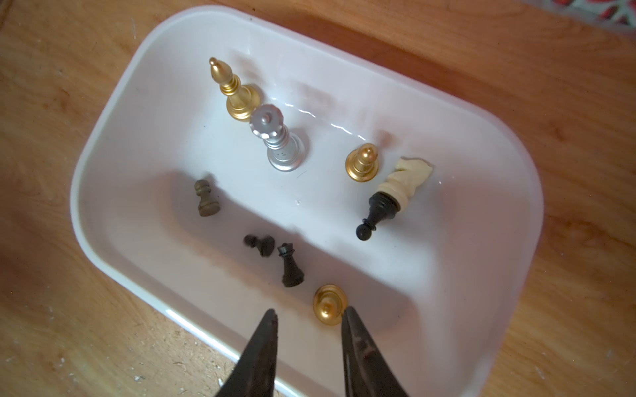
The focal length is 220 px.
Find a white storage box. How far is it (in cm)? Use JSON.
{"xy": [113, 144], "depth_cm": 14.8}
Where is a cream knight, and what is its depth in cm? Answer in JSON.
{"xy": [403, 186], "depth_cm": 15.9}
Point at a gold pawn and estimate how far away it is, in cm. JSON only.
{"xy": [328, 305], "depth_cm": 16.0}
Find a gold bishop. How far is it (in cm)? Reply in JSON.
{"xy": [234, 93], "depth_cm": 16.9}
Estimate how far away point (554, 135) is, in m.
0.173
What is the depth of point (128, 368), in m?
0.186
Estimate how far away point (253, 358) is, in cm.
6.9
